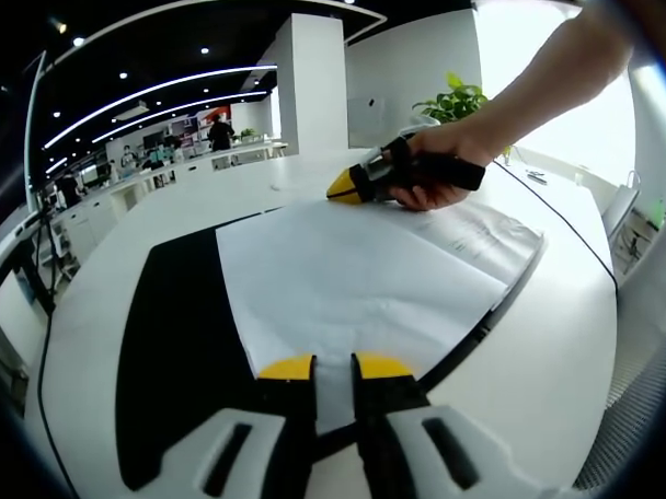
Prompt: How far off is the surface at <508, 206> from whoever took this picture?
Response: Its depth is about 0.347 m.

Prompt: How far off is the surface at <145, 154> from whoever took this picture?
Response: Its depth is about 3.745 m.

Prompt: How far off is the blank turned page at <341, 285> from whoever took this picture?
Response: Its depth is about 0.177 m.

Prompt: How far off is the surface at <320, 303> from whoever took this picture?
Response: Its depth is about 0.162 m.

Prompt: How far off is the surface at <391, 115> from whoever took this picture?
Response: Its depth is about 2.784 m.

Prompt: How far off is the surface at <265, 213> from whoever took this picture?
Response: Its depth is about 0.329 m.

